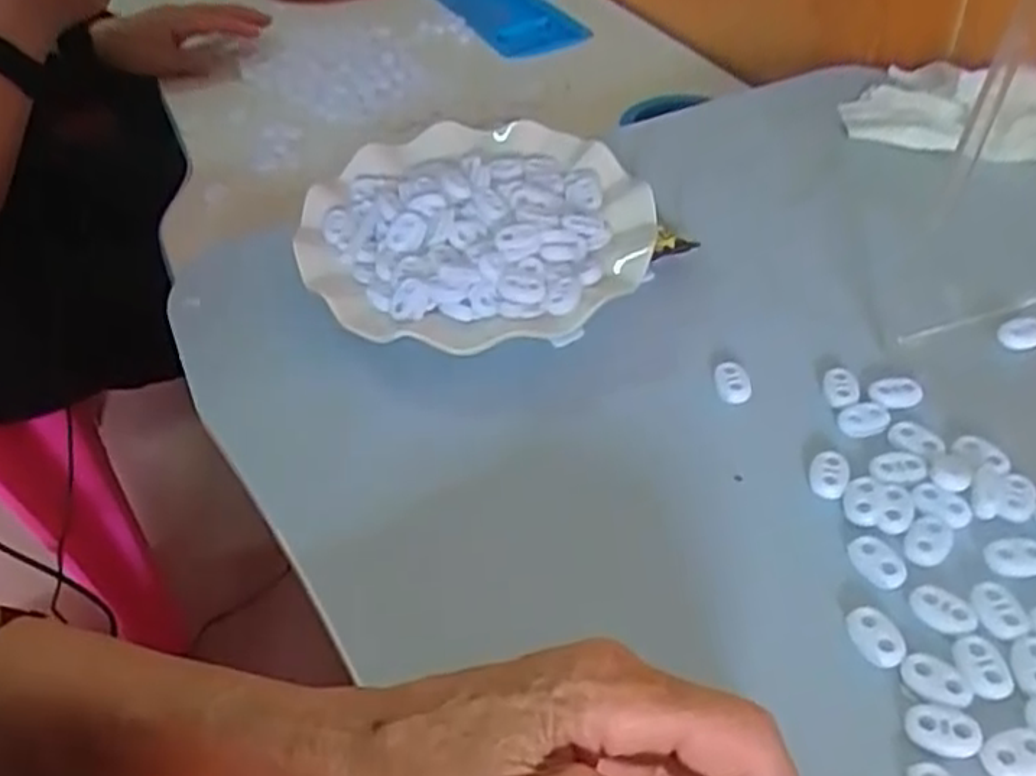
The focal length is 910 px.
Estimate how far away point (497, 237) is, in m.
0.443
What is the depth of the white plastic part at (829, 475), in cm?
36.6
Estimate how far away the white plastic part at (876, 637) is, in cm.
31.6
